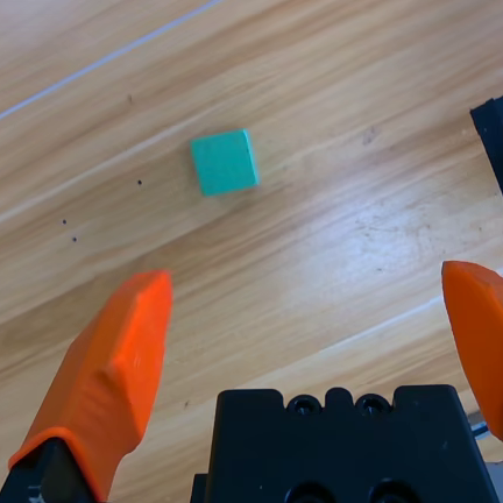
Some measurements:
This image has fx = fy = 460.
Would you mind estimating how wide the teal-green cube is?
Answer: 4.1 centimeters
